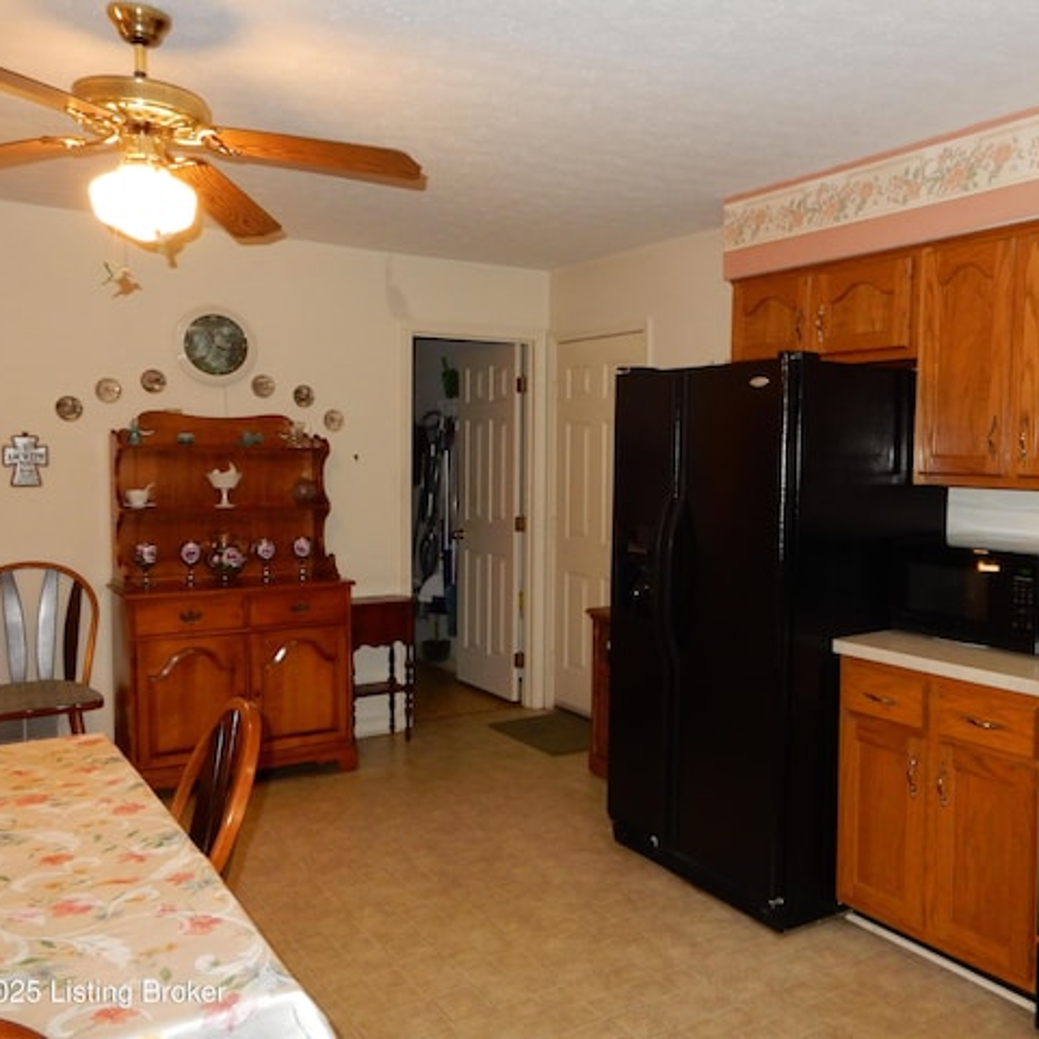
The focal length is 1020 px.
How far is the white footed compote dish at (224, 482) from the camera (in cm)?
450.8
